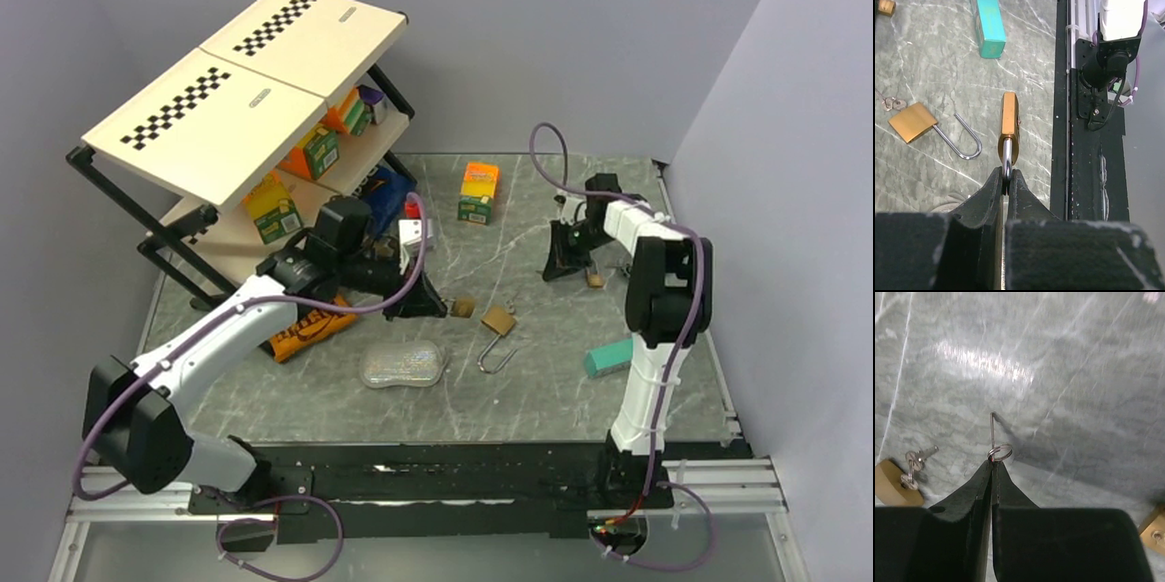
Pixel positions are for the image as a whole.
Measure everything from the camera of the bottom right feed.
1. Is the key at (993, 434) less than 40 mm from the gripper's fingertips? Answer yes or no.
Yes.
